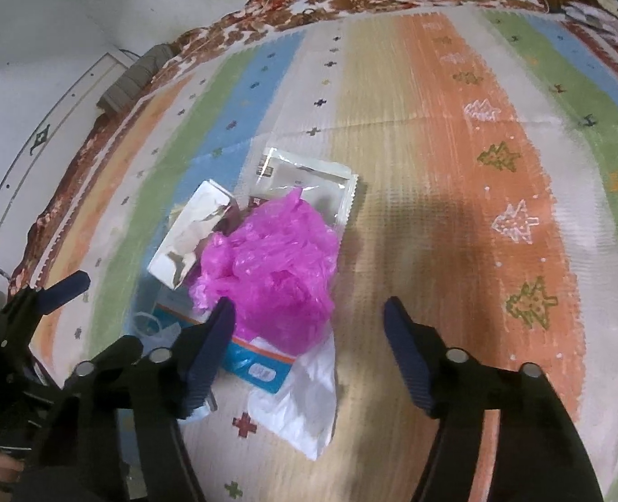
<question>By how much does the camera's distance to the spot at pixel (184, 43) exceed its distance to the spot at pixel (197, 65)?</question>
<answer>0.139 meters</answer>
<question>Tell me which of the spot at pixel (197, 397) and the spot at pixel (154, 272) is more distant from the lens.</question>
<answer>the spot at pixel (154, 272)</answer>
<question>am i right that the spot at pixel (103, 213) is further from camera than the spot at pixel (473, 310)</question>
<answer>yes</answer>
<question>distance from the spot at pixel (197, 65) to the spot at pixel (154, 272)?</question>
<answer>0.793 meters</answer>
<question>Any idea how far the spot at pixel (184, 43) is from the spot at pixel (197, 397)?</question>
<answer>1.212 meters</answer>
